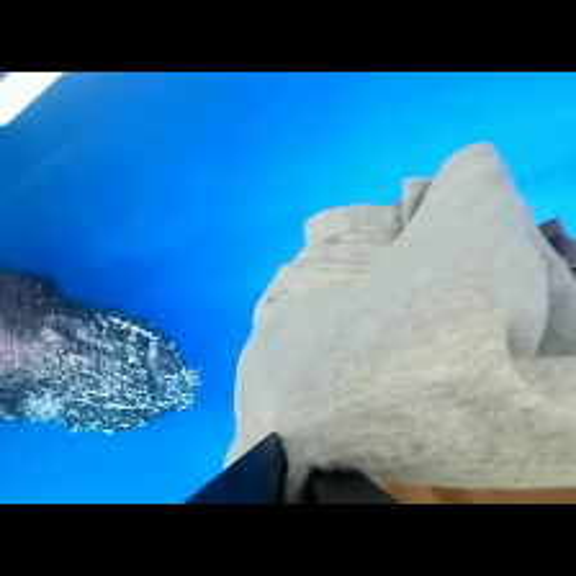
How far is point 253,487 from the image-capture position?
0.405 feet

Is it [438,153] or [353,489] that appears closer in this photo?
[353,489]

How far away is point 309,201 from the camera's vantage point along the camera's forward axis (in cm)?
50.1

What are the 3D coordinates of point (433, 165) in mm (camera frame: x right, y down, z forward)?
(142, -119, 456)

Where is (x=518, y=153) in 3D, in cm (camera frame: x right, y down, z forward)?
(19.5, -12.2, 43.0)

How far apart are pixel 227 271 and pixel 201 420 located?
0.136 m

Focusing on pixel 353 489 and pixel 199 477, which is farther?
pixel 199 477

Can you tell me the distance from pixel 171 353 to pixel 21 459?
209mm

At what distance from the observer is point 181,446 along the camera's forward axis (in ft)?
1.754

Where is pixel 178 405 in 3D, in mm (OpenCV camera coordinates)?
(-65, 78, 540)

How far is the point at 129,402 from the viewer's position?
21.88 inches

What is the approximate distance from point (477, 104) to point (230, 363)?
0.939ft

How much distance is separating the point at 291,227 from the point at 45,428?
1.069 feet

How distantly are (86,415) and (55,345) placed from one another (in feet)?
0.247

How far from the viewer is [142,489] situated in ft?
1.798

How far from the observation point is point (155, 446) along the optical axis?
1.791 feet

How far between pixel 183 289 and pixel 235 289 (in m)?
0.054

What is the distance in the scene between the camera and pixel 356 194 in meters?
0.483

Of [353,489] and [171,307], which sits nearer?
[353,489]

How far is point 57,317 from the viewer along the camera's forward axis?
58.6 centimetres

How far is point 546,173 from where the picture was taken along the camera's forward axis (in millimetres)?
421
